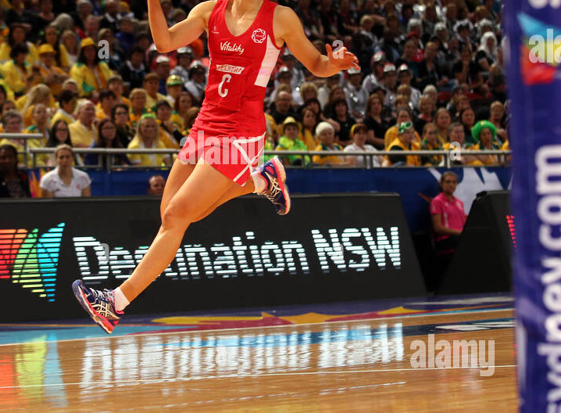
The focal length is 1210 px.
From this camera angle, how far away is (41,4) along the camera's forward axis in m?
17.5

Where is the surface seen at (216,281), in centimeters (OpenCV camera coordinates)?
(-66, 79, 1256)

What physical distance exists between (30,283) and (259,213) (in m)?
2.83

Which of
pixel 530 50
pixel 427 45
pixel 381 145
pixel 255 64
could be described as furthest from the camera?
pixel 427 45

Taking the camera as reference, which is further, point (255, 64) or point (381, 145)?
point (381, 145)

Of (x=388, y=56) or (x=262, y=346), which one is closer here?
(x=262, y=346)

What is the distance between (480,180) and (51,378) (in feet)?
32.9

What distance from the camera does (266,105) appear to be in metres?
17.4

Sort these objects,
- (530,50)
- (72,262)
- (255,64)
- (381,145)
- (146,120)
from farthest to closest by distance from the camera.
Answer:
(381,145)
(146,120)
(72,262)
(255,64)
(530,50)

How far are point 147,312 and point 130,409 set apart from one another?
653 cm

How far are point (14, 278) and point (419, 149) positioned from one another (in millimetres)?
7139

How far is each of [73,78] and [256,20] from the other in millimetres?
8783

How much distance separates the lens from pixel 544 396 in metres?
2.85

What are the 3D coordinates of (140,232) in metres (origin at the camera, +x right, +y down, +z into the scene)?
(-1.43, 0.27, 12.26)

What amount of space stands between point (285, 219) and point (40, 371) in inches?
251

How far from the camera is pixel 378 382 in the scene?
630 centimetres

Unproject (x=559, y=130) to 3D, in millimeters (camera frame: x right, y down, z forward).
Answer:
(648, -177, 2835)

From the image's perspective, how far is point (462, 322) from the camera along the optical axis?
10.2 metres

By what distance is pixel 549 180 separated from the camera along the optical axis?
285 cm

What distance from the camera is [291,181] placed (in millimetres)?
14512

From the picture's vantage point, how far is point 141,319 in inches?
450

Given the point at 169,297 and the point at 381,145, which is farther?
the point at 381,145

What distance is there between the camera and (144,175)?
1379 centimetres
